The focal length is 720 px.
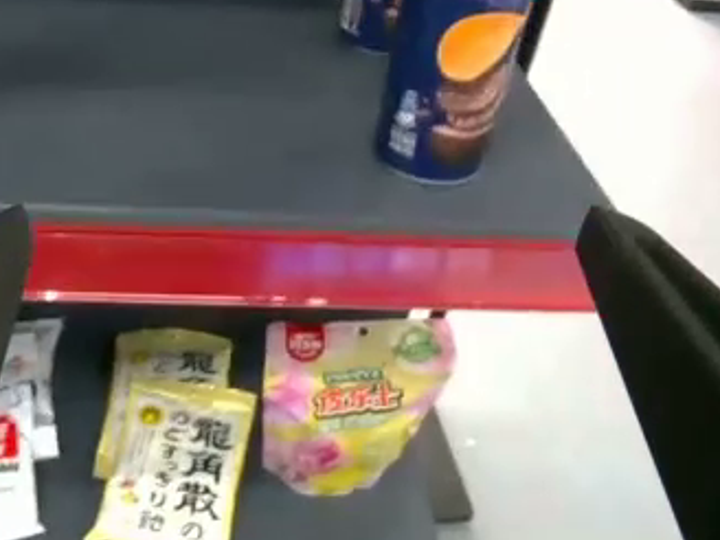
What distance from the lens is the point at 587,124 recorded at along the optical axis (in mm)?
2661

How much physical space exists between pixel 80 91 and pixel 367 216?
0.710ft

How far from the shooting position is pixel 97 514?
0.689 metres

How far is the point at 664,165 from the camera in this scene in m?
2.578

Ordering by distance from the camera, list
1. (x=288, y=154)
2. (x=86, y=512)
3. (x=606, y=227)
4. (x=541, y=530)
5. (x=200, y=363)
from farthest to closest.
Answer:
(x=541, y=530), (x=200, y=363), (x=86, y=512), (x=288, y=154), (x=606, y=227)

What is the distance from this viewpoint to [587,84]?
2.859 metres

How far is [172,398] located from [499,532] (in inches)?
33.30

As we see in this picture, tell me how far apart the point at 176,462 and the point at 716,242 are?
6.710 feet

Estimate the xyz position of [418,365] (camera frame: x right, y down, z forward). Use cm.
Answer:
(5.1, 8.9, 68.5)

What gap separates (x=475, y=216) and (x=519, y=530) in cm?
114.0

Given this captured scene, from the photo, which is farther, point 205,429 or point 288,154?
point 205,429

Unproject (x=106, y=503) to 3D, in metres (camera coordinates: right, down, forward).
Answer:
(-0.251, 0.233, 0.684)

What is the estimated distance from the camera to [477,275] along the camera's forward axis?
41.2cm

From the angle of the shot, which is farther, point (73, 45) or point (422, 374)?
point (422, 374)

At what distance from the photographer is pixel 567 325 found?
1.857 m

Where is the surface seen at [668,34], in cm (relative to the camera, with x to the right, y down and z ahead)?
(129.4, -101.0, 326.5)

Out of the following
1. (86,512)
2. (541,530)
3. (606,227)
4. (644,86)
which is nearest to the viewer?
(606,227)

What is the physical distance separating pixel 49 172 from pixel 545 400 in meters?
1.460

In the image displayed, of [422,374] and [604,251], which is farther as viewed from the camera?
[422,374]

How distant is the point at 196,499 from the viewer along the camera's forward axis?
71.6 centimetres

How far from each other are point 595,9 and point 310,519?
309.3 cm

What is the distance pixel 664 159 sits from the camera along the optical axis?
2609 mm

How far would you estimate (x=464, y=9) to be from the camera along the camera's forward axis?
0.363 m
